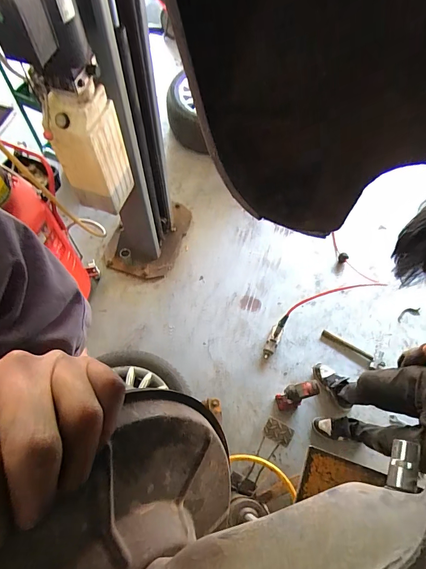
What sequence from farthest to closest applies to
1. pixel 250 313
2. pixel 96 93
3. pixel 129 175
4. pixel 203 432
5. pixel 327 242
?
1. pixel 327 242
2. pixel 250 313
3. pixel 129 175
4. pixel 96 93
5. pixel 203 432

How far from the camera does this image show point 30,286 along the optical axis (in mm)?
257

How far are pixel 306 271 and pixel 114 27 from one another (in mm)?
1421

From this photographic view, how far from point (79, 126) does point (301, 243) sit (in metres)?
1.420

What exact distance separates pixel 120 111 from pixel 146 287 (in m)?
0.878

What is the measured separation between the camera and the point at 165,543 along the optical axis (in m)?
0.197

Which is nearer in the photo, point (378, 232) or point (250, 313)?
point (250, 313)

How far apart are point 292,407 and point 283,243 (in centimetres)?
101.8

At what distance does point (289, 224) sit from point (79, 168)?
1124mm

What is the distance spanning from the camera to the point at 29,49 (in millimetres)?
933

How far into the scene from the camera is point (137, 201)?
200.5 cm

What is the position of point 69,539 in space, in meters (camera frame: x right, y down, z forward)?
(-0.075, 0.132, 0.156)

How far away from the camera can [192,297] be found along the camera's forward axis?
6.686ft

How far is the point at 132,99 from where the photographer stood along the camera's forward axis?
5.442ft

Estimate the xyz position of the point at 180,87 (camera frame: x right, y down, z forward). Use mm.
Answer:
(-222, -1279, 2536)

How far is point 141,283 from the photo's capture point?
2082 mm

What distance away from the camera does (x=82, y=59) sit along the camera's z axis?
43.41 inches

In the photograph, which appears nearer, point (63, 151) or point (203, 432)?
point (203, 432)

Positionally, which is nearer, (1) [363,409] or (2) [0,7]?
(2) [0,7]

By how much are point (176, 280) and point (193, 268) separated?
124mm

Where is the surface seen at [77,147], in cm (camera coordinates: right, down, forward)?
(-44.2, -42.8, 119.4)

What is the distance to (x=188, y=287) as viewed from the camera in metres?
2.067

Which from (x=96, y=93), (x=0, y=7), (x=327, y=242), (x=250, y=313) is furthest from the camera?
(x=327, y=242)
